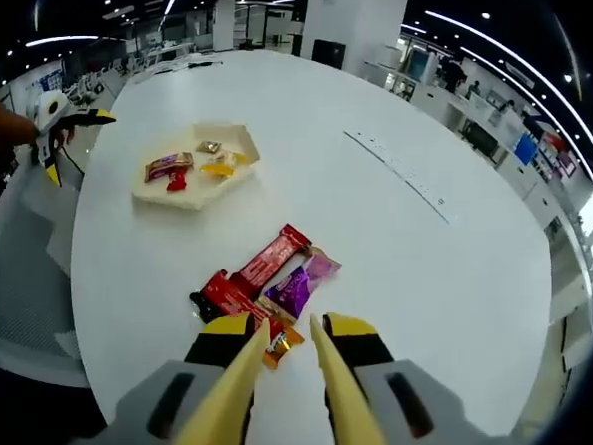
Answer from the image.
Q: Tell me the distance from the viewpoint to the surface at x=445, y=208.
A. 65.7 centimeters B. 32.7 centimeters C. 46.4 centimeters D. 23.1 centimeters
A: B
Q: Which is nearer to the camera, would you say: the surface at x=368, y=72 or the surface at x=346, y=283?
A. the surface at x=346, y=283 B. the surface at x=368, y=72
A: A
Q: Identify whichever of the surface at x=396, y=303 and the surface at x=465, y=182 lies farther from the camera.
A. the surface at x=465, y=182 B. the surface at x=396, y=303
A: A
Q: Is the surface at x=407, y=329 nearer than 47 centimeters to the camera or not?
A. Yes B. No
A: A
Q: Estimate the distance from the camera to the surface at x=246, y=282.
A. 9.0 centimeters B. 19.7 centimeters
A: B
Q: How far apart, point to point, are the surface at x=407, y=329 and the surface at x=246, y=282?
A. 9.5 centimeters B. 4.9 centimeters C. 18.5 centimeters D. 2.5 centimeters
A: C
